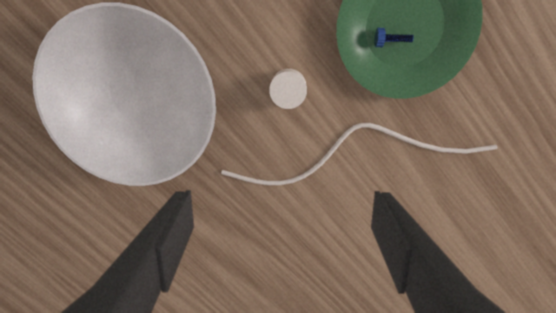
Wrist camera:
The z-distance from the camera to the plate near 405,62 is 39.4 cm.
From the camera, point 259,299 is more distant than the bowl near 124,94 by 9.5 cm.
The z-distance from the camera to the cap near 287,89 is 38.8 cm.
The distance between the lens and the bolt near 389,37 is 37.4 cm.
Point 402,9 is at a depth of 37.6 cm.
